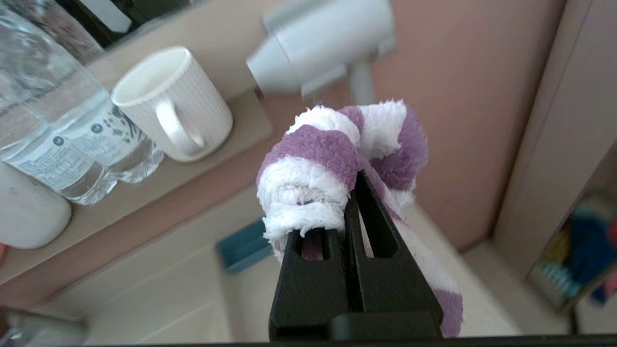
How wide is the mug, for grasping purposes? Round it.
12 centimeters

What distance separates the mug from the camera? Round it.
28 centimeters

